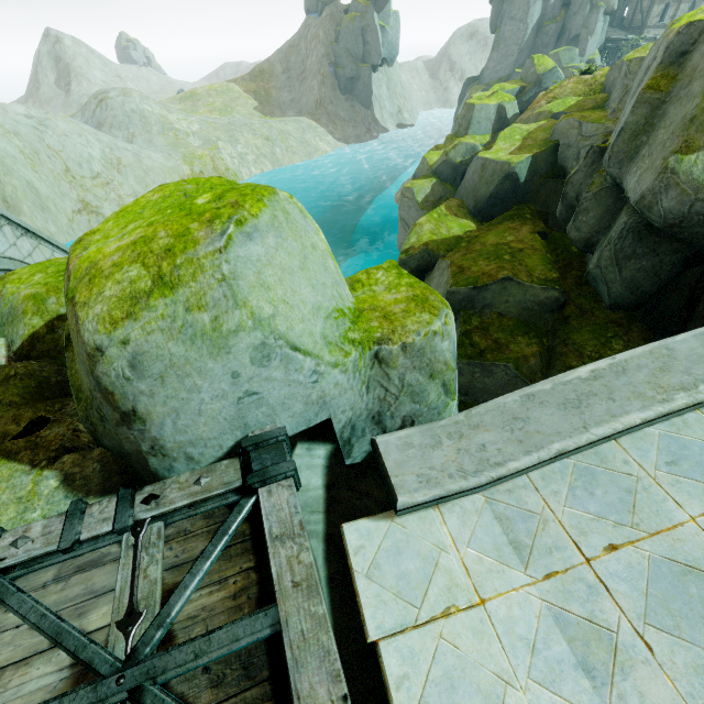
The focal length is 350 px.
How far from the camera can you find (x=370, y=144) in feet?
166

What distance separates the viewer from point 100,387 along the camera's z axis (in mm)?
3037

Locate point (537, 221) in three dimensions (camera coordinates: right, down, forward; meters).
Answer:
(7.48, -5.26, 14.21)

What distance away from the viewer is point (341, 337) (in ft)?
13.3

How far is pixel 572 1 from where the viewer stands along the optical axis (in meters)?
39.3

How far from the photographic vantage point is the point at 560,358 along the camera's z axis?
1048 cm

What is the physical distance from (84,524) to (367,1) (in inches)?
2553

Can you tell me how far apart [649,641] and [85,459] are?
521 cm

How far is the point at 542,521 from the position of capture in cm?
302

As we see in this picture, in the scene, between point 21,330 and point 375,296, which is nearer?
point 375,296

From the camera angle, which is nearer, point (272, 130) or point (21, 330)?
point (21, 330)

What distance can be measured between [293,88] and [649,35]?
148 ft

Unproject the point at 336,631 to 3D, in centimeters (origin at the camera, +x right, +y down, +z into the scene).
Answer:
(-12, 210, 263)

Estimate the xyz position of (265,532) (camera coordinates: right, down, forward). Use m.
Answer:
(-0.71, 1.50, 2.91)

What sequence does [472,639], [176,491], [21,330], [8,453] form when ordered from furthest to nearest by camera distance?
[21,330] → [8,453] → [176,491] → [472,639]

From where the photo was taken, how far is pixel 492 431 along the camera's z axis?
3344 mm

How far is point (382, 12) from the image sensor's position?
48.7m

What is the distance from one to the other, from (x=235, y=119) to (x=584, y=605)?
56.4 metres

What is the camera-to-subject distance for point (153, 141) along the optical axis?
36000 millimetres

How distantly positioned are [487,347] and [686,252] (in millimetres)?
5133

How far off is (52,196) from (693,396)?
36.9 metres

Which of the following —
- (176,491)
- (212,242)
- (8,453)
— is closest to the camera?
(212,242)
